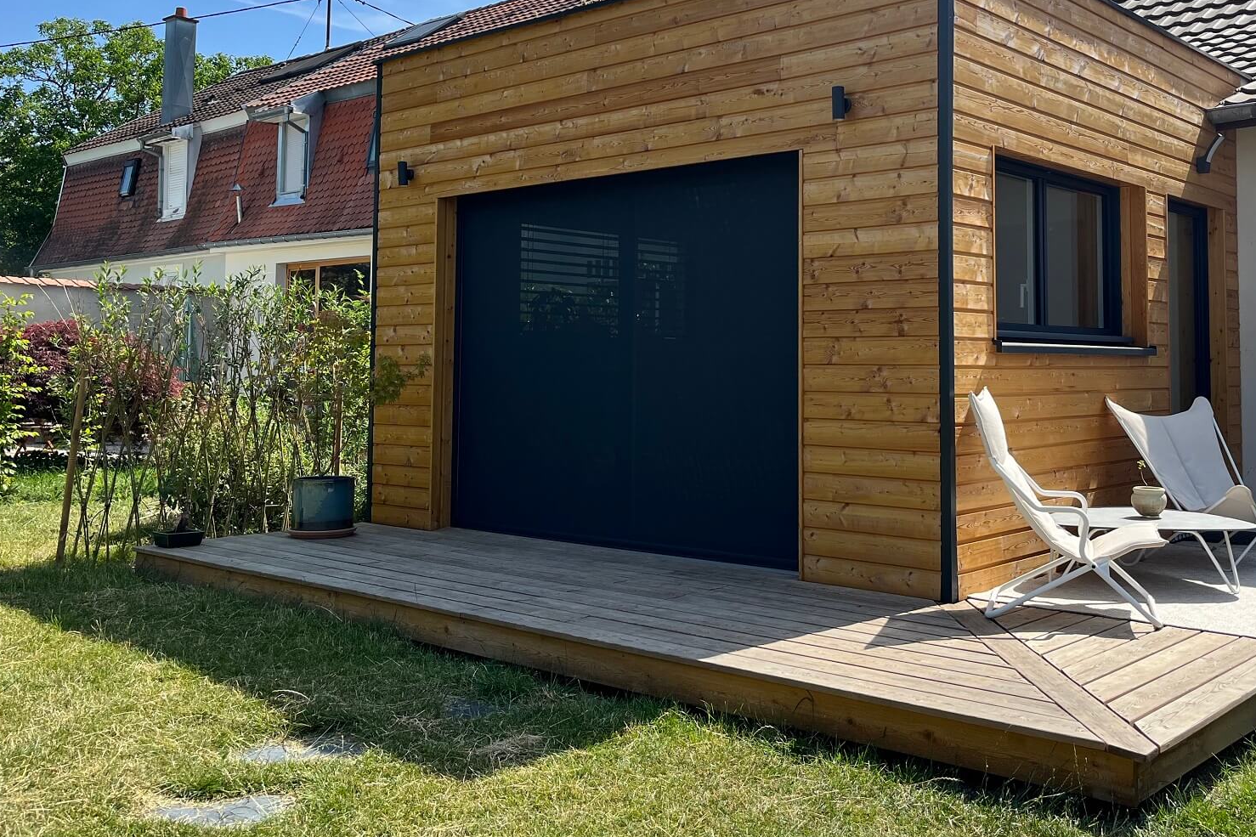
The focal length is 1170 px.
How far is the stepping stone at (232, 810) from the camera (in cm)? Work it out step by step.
Endpoints: (158, 817), (292, 800)
Actual span ≈ 37.2 cm
Span in pixels = sqrt((292 - 158)^2 + (817 - 800)^2) = 135 px
Depth = focal length * actual span / span in pixels = 1170 * 37.2 / 135 = 322.4 cm
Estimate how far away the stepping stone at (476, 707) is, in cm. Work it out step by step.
Endpoints: (443, 709), (501, 709)
Actual span ≈ 20.3 cm
Span in pixels = 501 - 443 = 58 px
Depth = focal length * actual span / span in pixels = 1170 * 20.3 / 58 = 409.5 cm
